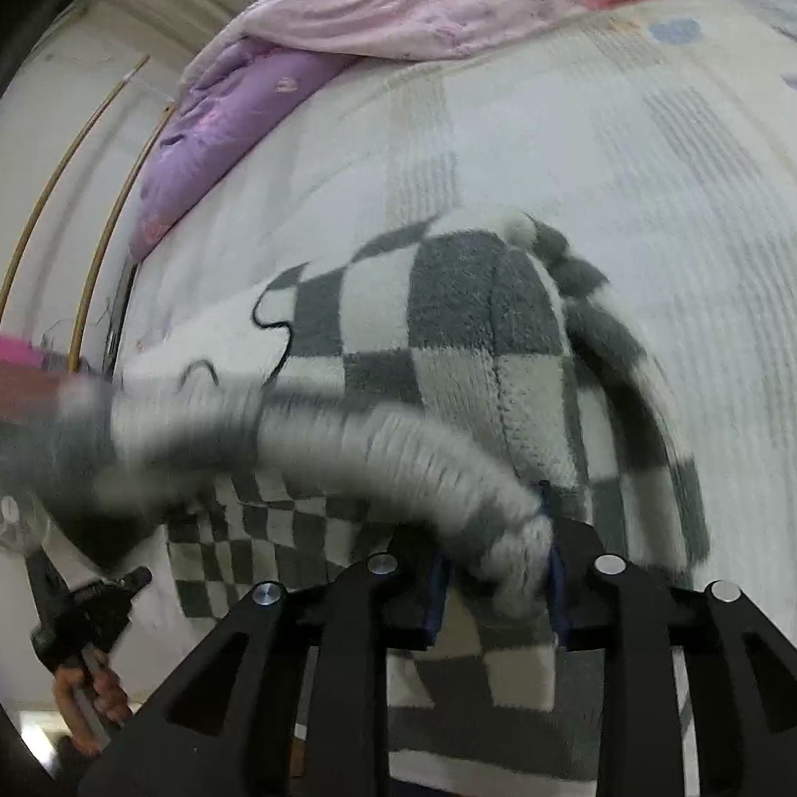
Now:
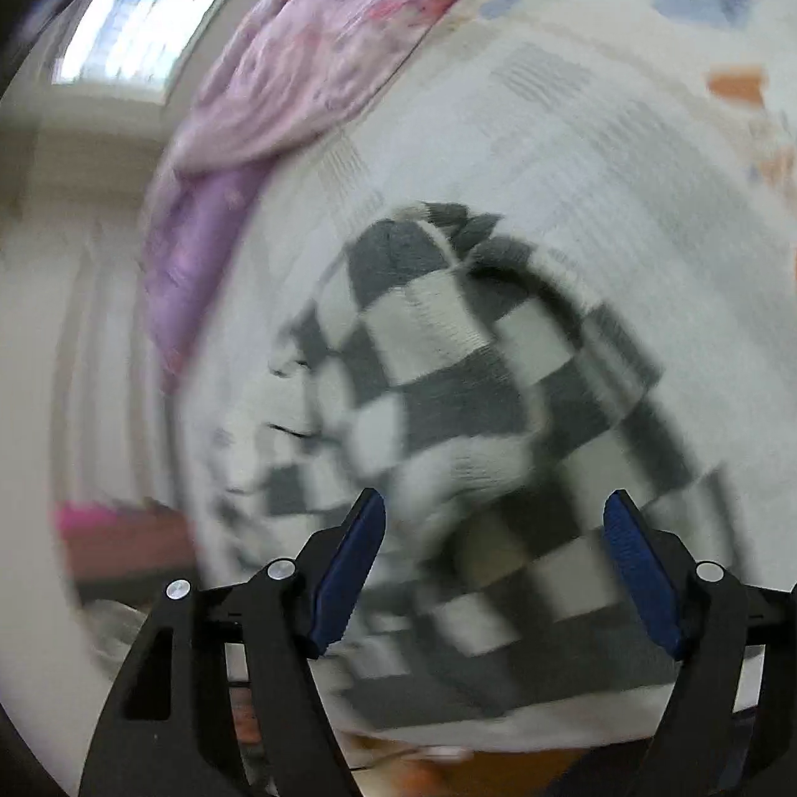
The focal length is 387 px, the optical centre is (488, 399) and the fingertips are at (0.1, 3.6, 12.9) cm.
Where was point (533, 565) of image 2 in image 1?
[485, 655]
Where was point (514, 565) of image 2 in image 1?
[471, 649]
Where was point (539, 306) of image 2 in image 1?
[605, 404]
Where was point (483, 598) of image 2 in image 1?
[414, 667]
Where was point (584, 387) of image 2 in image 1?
[621, 513]
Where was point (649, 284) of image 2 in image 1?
[727, 435]
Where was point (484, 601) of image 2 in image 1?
[414, 669]
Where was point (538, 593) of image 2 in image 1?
[477, 678]
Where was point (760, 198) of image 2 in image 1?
out of view
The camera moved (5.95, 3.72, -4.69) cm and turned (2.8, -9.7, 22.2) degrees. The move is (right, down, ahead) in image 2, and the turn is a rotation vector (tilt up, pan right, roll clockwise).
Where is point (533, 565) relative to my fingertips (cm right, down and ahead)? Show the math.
In image 1: (485, 655)
Lens distortion: too large to triangulate
Depth by eye ≈ 22.4 cm
Right of the camera ≈ 2.8 cm
Down from the camera ≈ 10.3 cm
Offset = (right, down, depth) - fingertips = (2.8, 10.3, 22.4) - (0.1, 3.6, 12.9) = (2.7, 6.7, 9.5) cm
Between the fingers? no
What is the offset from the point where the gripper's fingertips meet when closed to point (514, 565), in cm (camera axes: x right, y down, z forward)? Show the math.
In image 1: (471, 649)
Lens distortion: noticeable, but triangulation still works here
With the camera's turn undone = (471, 649) rotated by (-2.8, 9.7, -22.2) degrees = (642, 658)
Shift in x = 642 - 514 = 128 px
Pixels from centre = 642 - 488 = 154 px
Depth = (focal length · move right - pixels from centre · move ahead) / shift = (387 · 5.95 - 154 · (-4.69)) / 128 = (2302.65 - (-722.26)) / 128 = 3024.91 / 128 = 23.6 cm
Right of the camera ≈ 1.7 cm
Down from the camera ≈ 10.8 cm
Offset = (right, down, depth) - fingertips = (1.7, 10.8, 23.6) - (0.1, 3.6, 12.9) = (1.6, 7.2, 10.7) cm
Between the fingers? no
